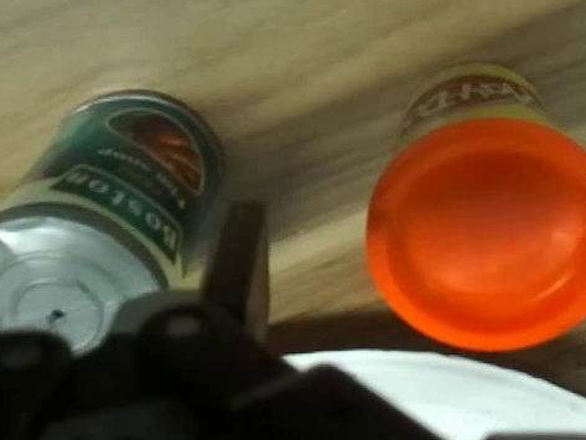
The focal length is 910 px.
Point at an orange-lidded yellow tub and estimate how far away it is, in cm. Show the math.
Pixel: (494, 233)
Edges: (386, 304), (577, 142)
Size in pixels = sqrt((577 - 386)**2 + (304 - 142)**2) = 250 px
True size ~ 5.1 cm
Depth = focal length * true size / size in pixels = 910 * 5.1 / 250 = 18.6 cm
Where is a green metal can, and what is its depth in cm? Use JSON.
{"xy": [97, 205], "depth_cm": 18.2}
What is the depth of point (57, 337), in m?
0.112
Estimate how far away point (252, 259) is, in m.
0.135
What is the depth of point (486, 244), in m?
0.183
